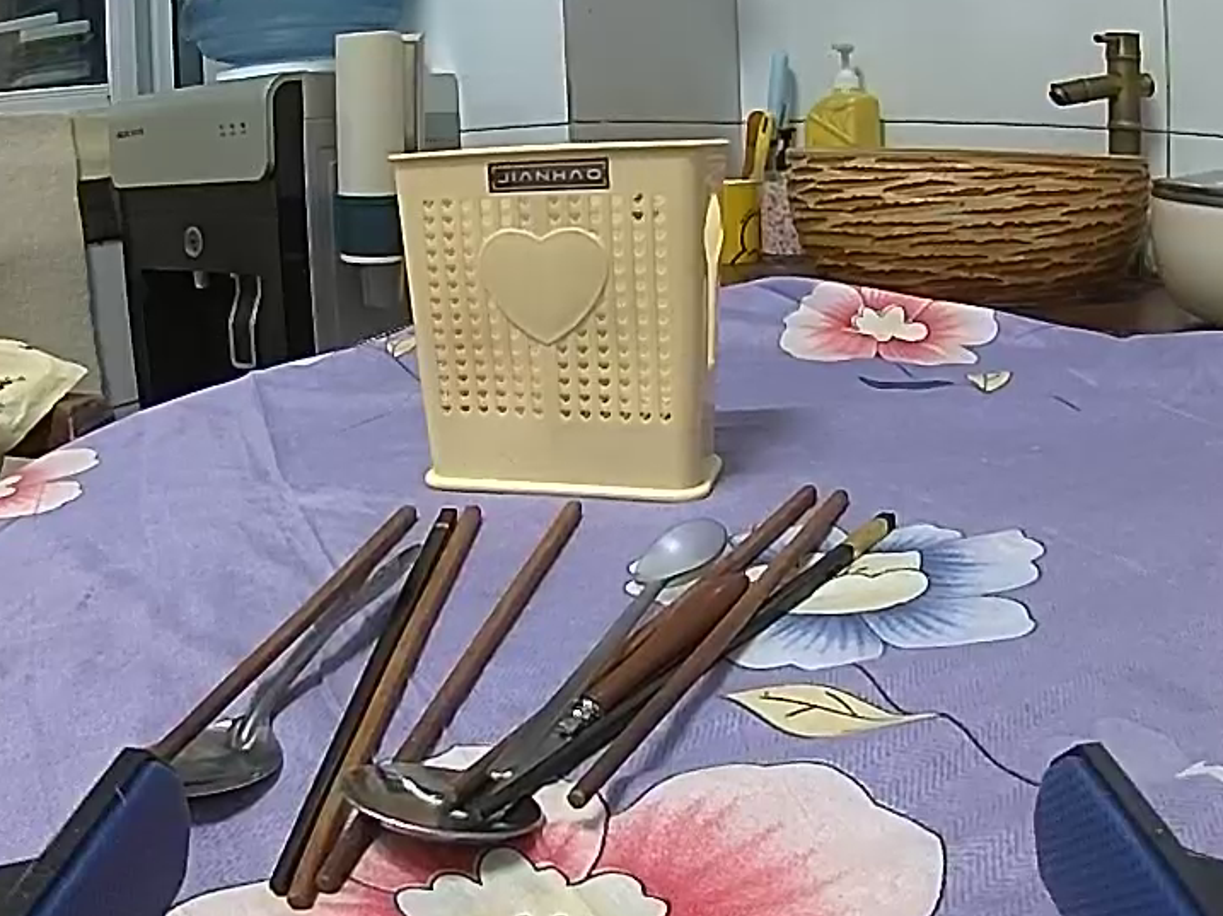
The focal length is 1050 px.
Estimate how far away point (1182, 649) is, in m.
0.28
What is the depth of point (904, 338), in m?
0.73
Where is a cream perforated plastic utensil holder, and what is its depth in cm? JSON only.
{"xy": [563, 275], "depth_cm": 43.9}
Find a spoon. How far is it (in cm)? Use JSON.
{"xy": [231, 753], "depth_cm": 26.4}
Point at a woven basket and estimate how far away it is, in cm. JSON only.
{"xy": [932, 222], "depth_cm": 88.5}
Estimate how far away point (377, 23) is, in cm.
111.0
